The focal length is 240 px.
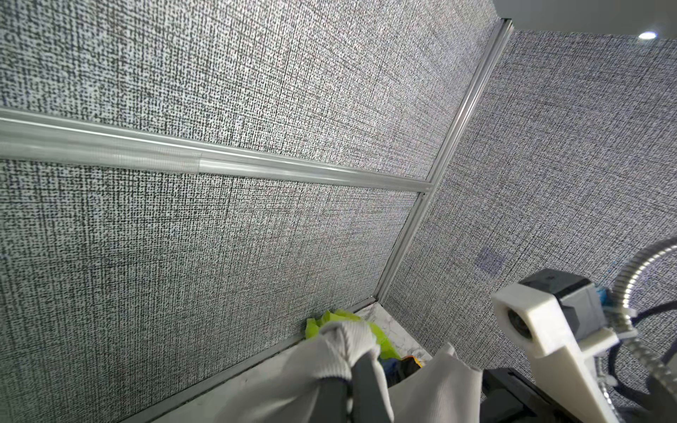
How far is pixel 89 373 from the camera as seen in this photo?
0.368 metres

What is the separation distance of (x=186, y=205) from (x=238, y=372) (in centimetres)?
40.5

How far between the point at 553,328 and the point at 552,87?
0.747m

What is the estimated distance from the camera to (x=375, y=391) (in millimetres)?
70

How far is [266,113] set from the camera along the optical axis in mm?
363

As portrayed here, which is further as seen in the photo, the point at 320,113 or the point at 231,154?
the point at 320,113

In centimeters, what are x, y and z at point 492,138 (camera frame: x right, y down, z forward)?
(43.6, -22.1, 71.6)

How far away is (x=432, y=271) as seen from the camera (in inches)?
33.68

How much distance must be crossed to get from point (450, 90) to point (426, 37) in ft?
0.664

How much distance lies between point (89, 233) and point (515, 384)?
47.4 cm

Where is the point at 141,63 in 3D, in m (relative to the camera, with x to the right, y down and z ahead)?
(-0.220, -0.152, 0.252)

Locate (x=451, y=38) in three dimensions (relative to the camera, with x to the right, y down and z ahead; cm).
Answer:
(24.7, -39.7, 56.5)

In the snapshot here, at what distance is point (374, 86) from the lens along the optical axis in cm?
48.0

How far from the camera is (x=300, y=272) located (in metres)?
0.618

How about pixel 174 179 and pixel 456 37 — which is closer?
pixel 174 179

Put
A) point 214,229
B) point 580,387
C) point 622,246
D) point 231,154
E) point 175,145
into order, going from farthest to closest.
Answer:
point 622,246 → point 214,229 → point 231,154 → point 175,145 → point 580,387

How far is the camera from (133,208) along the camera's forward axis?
31.2 cm

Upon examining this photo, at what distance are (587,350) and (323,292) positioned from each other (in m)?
0.652

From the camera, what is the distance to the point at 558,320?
13.2cm

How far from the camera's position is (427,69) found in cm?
56.0

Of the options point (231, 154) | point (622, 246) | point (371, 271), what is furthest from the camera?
point (371, 271)

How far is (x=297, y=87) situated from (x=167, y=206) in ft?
0.835

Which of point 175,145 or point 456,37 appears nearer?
point 175,145
